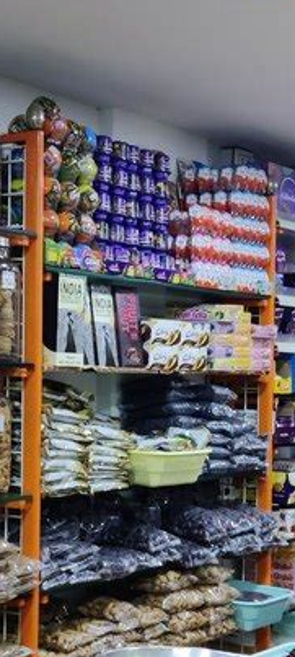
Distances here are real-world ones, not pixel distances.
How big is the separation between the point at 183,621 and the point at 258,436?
1077 mm

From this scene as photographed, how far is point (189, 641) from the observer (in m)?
4.85

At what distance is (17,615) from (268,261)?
7.41 feet

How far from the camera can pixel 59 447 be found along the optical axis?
425 cm

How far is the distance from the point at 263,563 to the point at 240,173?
1.91 metres

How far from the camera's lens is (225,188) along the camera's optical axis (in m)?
5.38

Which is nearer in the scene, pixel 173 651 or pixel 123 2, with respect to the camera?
pixel 173 651

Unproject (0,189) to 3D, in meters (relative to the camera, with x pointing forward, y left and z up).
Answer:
(4.18, 0.53, 0.50)

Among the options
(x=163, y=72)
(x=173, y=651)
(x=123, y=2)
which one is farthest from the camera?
(x=163, y=72)

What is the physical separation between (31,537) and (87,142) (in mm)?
1509

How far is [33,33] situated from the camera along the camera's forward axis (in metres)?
4.10

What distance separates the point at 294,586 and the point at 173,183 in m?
2.16

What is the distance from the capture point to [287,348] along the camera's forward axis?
5.80 meters

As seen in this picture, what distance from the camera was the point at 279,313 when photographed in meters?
5.92

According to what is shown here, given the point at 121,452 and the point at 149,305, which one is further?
the point at 149,305

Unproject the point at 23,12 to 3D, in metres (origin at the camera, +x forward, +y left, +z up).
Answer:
(3.87, 0.41, 1.04)

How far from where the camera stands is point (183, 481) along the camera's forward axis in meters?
4.71

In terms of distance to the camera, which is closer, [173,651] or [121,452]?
[173,651]

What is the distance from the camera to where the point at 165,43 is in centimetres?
417

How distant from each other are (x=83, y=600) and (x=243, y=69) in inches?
89.0

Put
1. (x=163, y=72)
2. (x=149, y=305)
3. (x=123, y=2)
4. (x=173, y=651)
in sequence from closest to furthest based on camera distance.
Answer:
(x=173, y=651)
(x=123, y=2)
(x=163, y=72)
(x=149, y=305)

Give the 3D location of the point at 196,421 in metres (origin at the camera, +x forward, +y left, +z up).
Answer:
(5.00, -0.21, -0.41)

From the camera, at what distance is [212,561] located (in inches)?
197
